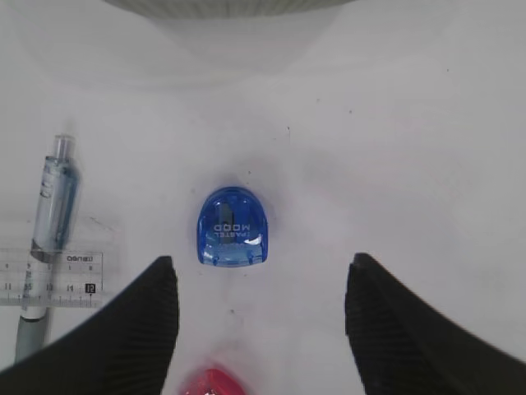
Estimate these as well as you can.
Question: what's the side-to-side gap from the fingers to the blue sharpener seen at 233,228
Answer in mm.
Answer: Left 12 mm.

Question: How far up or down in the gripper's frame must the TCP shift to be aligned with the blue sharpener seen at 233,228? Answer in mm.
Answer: Down 31 mm.

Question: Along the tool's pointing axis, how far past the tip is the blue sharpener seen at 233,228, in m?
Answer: 0.073 m.

